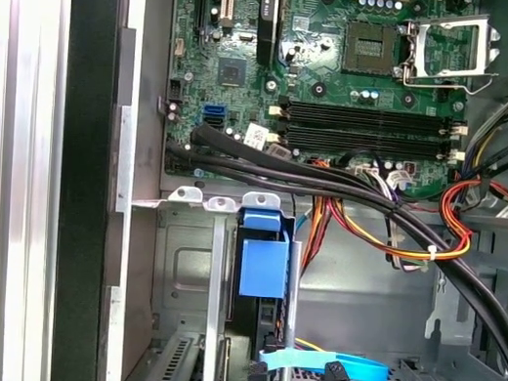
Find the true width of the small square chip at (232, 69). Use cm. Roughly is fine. 2 centimeters
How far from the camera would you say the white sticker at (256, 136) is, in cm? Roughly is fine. 25 centimeters
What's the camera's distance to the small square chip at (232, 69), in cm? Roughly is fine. 31 centimeters
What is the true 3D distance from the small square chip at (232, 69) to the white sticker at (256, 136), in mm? 96 millimeters
